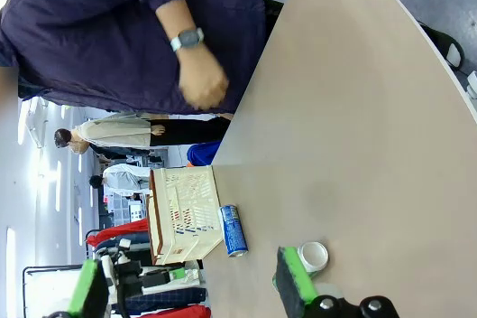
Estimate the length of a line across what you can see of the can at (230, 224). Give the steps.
Real size: about 14.0 cm
Edges: (226, 205), (238, 256)
Size in the image = sqrt((238 - 226)^2 + (256 - 205)^2) = 52 px
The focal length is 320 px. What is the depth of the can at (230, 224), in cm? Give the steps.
Distance from the camera = focal length * real size / size in the image = 320 * 14.0 / 52 = 86.2 cm
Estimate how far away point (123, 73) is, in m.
0.700
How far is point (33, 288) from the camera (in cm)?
271.0
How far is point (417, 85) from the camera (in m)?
0.288
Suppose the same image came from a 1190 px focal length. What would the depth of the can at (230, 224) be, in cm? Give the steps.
Distance from the camera = focal length * real size / size in the image = 1190 * 14.0 / 52 = 320.4 cm
